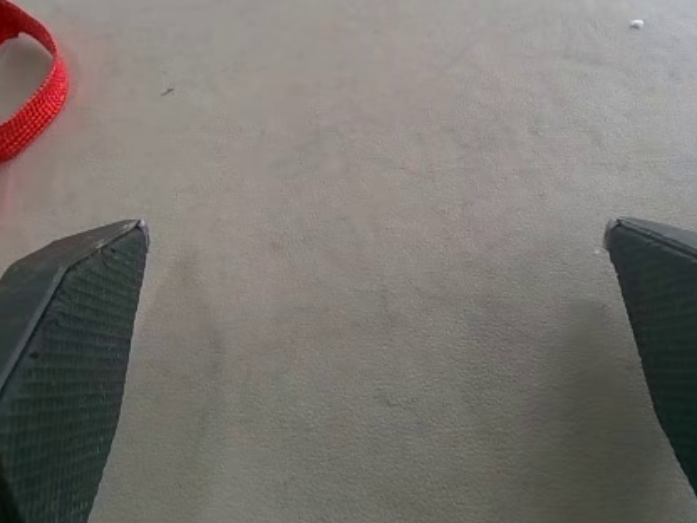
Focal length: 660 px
From this vantage point, how far off is the surface at 22,290 in m?
=> 0.070 m.
How far do you reckon the surface at 56,433 is from the surface at 439,515 in m?
=> 0.051 m.
Need the closer of the surface at 510,84 and the surface at 56,433 to the camera.
=> The surface at 56,433.
From where this photo was taken, how far away is the surface at 160,409 in m?
=> 0.101 m.
